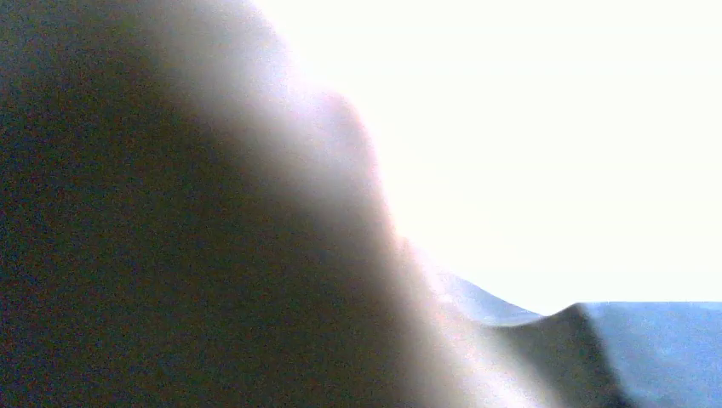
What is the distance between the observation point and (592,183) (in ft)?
0.60

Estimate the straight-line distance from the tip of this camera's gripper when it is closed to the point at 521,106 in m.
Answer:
0.12

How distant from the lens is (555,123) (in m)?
0.18

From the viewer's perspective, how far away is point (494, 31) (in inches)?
7.41

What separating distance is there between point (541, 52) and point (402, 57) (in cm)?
7.2

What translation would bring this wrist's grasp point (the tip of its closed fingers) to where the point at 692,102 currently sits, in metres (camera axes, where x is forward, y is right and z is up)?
(0.036, 0.178, 0.069)

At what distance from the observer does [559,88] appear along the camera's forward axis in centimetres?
18.6

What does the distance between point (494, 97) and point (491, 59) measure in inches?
0.79

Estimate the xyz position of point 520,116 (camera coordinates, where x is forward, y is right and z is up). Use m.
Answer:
(0.186, 0.083, 0.044)

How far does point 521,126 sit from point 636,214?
0.240 feet

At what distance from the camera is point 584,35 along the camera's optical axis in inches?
7.39

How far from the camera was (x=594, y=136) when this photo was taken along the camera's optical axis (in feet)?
0.60

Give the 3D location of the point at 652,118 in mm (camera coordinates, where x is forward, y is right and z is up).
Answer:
(185, 151, 43)

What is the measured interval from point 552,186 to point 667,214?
59mm

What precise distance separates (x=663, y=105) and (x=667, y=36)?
0.127 feet

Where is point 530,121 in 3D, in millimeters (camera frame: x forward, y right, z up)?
(186, 89, 41)

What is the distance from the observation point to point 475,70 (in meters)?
0.19

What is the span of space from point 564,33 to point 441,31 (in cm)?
6.4

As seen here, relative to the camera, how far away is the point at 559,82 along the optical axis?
18.6 cm

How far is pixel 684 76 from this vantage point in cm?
18.7
